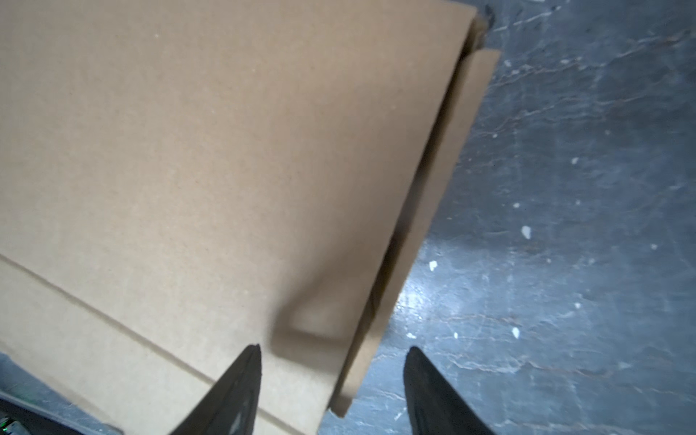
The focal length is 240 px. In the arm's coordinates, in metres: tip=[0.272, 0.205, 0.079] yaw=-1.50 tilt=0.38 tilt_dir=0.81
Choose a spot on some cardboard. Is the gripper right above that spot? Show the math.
Cardboard: pixel (214, 135)
Going straight down, the gripper lands at: (330, 357)
Offset right in the image ≈ -0.044 m
Offset up in the image ≈ 0.079 m
Image right, in the arm's axes = (cos(yaw), sin(yaw)) = (cos(-1.50), sin(-1.50)) = (0.071, -0.997)
Image up, in the arm's axes = (-sin(yaw), cos(yaw)) = (0.997, 0.071)
Move = offset right · image right + offset up · image up = -0.044 · (0.071, -0.997) + 0.079 · (0.997, 0.071) = (0.076, 0.049) m
Goal = tip + move = (0.272, 0.205) + (0.076, 0.049) = (0.348, 0.254) m
Length of the move = √(0.076² + 0.049²) = 0.090 m
Lined up (within 0.02 m)? 0.090 ≥ 0.02, so no
